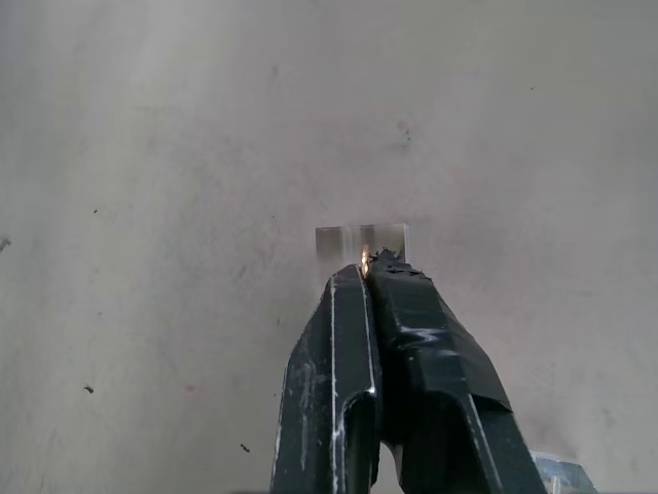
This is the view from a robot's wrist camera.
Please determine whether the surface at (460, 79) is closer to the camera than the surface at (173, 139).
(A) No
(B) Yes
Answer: B
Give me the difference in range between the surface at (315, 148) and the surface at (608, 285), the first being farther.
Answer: 1.1 inches
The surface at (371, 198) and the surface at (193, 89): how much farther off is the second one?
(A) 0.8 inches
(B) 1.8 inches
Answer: A
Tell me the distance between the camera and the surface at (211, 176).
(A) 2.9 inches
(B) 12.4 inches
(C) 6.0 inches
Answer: C
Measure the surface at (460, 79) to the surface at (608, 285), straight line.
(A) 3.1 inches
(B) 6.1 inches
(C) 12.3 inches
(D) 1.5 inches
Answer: A
